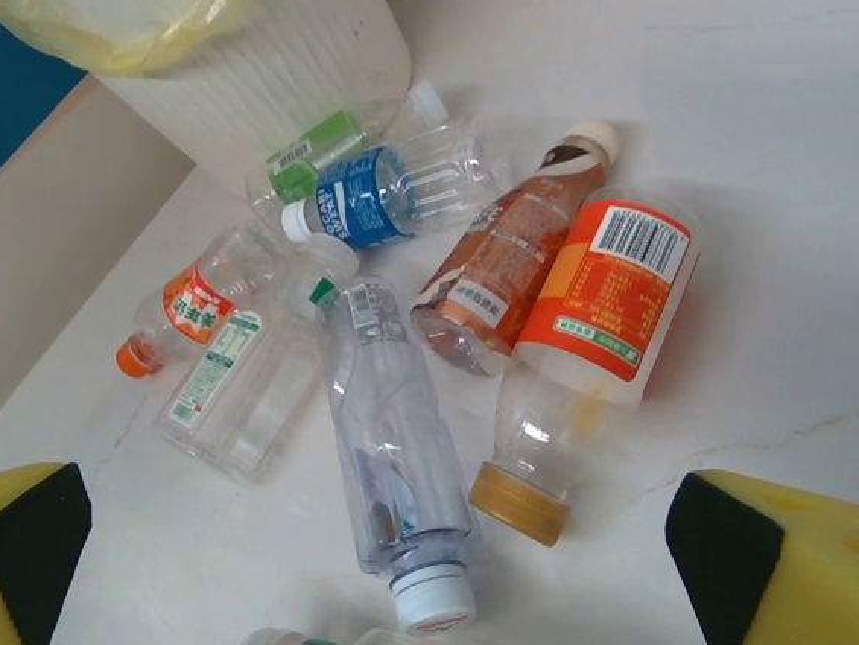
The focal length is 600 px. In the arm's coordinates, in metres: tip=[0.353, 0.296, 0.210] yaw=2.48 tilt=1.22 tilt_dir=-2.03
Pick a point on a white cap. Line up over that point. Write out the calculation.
White cap: at (435, 598)
Spot straight below the gripper: below the image
Offset right in the image ≈ -0.059 m
Offset up in the image ≈ 0.021 m
Image right, in the arm's axes = (cos(yaw), sin(yaw)) = (cos(2.48), sin(2.48)) = (-0.789, 0.614)
Image up, in the arm's axes = (-sin(yaw), cos(yaw)) = (-0.614, -0.789)
Move = offset right · image right + offset up · image up = -0.059 · (-0.789, 0.614) + 0.021 · (-0.614, -0.789) = (0.034, -0.053) m
Goal = tip + move = (0.353, 0.296) + (0.034, -0.053) = (0.387, 0.243) m
Length of the move = √(0.034² + (-0.053)²) = 0.063 m
Lined up to begin with (within 0.02 m)? 0.063 ≥ 0.02, so no
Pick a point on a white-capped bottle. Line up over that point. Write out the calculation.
White-capped bottle: at (414, 522)
Spot straight below the gripper: below the image
Offset right in the image ≈ -0.067 m
Offset up in the image ≈ 0.052 m
Image right, in the arm's axes = (cos(yaw), sin(yaw)) = (cos(2.48), sin(2.48)) = (-0.789, 0.614)
Image up, in the arm's axes = (-sin(yaw), cos(yaw)) = (-0.614, -0.789)
Move = offset right · image right + offset up · image up = -0.067 · (-0.789, 0.614) + 0.052 · (-0.614, -0.789) = (0.021, -0.082) m
Goal = tip + move = (0.353, 0.296) + (0.021, -0.082) = (0.374, 0.214) m
Length of the move = √(0.021² + (-0.082)²) = 0.085 m
Lined up to begin with (within 0.02 m)? 0.085 ≥ 0.02, so no
